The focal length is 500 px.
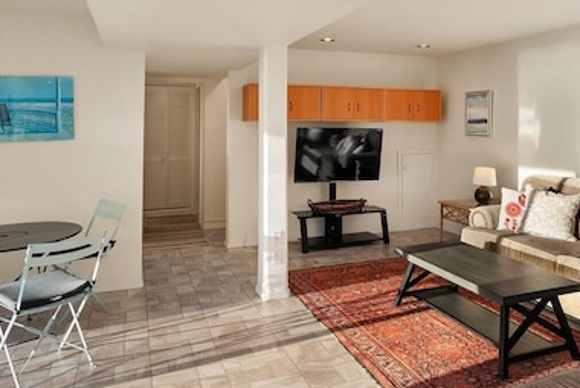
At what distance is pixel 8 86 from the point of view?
453cm

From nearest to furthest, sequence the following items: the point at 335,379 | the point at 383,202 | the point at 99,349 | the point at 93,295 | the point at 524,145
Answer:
the point at 335,379 → the point at 99,349 → the point at 93,295 → the point at 524,145 → the point at 383,202

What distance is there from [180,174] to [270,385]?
612 cm

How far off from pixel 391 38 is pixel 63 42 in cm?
345

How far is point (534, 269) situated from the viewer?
335 centimetres

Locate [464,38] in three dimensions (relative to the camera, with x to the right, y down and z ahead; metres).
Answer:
(2.03, -1.78, 5.82)

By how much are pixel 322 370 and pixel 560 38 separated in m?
4.28

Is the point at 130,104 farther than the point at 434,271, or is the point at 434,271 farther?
the point at 130,104

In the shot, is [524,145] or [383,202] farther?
[383,202]

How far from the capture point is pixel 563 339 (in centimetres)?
333

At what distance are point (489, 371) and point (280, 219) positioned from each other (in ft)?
7.49

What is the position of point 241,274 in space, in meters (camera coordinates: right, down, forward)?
(-0.50, 0.86, 5.34)

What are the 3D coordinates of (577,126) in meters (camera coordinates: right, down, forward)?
(2.91, -0.69, 4.91)

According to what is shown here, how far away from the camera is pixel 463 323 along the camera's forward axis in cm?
344

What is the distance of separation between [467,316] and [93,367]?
8.47 ft

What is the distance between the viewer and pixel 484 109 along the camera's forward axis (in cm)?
630

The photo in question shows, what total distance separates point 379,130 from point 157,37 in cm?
346

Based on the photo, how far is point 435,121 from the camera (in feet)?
23.5

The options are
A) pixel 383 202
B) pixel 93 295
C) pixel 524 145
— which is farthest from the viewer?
pixel 383 202

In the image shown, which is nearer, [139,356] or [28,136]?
[139,356]

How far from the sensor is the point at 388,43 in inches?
248

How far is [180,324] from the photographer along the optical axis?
392cm

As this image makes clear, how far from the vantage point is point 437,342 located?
11.1ft
